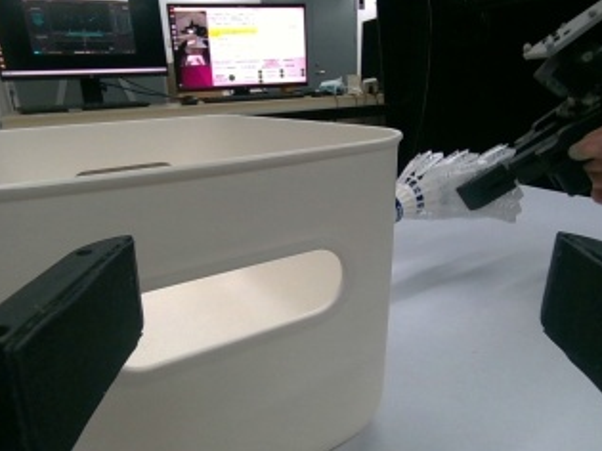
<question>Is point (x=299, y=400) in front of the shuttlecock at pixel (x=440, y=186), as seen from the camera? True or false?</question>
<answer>true</answer>
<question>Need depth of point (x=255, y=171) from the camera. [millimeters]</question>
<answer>It's about 131 mm away.</answer>
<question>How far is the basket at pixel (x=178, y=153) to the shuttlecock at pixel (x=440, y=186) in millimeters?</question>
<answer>Roughly 225 mm.</answer>
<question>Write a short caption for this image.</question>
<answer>A gripper holds a shuttlecock next to a white bin.</answer>
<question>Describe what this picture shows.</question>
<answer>A white plastic bin with a handle cutout sits on a pale surface while a hand-held black gripper holds a shuttlecock beside it, with two monitors on a desk in the background.</answer>
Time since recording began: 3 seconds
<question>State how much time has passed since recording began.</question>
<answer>3 seconds have passed since recording began.</answer>
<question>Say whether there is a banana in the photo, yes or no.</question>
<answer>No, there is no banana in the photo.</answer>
